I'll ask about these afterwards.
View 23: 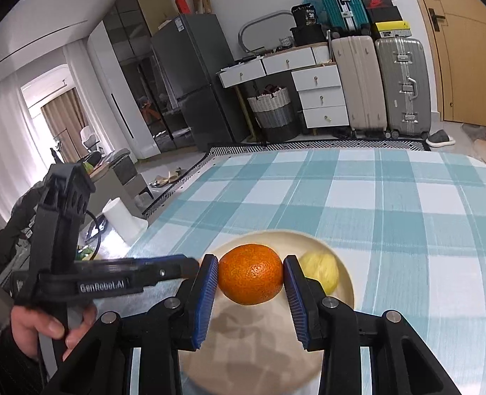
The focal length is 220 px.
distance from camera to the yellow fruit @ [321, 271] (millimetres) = 168
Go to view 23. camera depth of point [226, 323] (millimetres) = 202
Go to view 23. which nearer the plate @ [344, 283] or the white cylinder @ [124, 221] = plate
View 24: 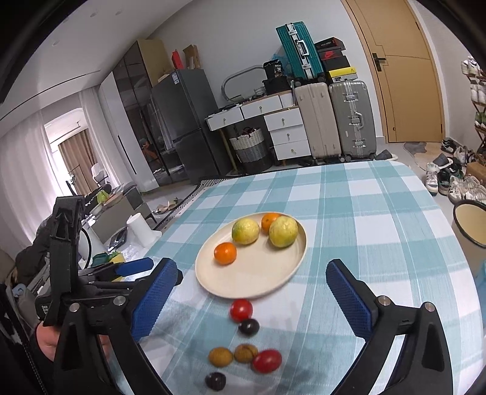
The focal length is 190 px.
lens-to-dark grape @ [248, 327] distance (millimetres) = 186
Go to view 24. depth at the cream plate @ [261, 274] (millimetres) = 277
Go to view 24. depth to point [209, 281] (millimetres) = 282
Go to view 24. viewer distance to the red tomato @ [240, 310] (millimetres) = 206
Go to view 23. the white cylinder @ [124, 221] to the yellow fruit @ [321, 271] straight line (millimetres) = 598
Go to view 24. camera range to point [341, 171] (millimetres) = 471
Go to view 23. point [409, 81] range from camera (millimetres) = 927
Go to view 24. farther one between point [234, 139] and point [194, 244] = point [234, 139]
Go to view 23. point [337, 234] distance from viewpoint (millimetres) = 253
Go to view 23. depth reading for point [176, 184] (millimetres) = 1825
